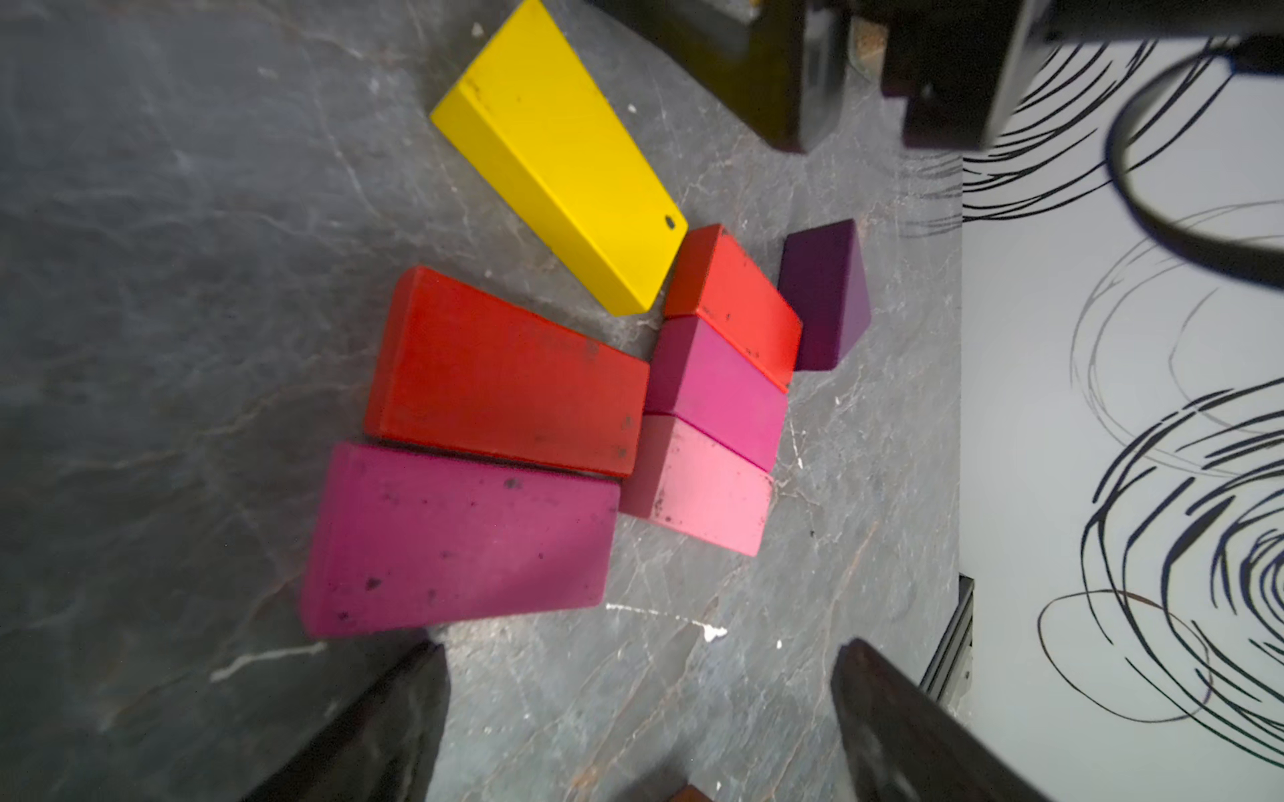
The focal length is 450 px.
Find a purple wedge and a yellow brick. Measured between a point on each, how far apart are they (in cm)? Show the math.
Purple wedge: pixel (827, 291), depth ~ 17.6 cm
Yellow brick: pixel (562, 152), depth ~ 9.8 cm
Offset across the image ~ 9.2 cm
Depth offset = 17.6 - 9.8 = 7.8 cm
Straight-line distance = sqrt(offset across the image**2 + depth offset**2) = sqrt(9.2**2 + 7.8**2) = 12.1 cm
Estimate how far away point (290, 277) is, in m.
0.078
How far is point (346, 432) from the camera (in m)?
0.085
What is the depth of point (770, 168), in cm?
18.5
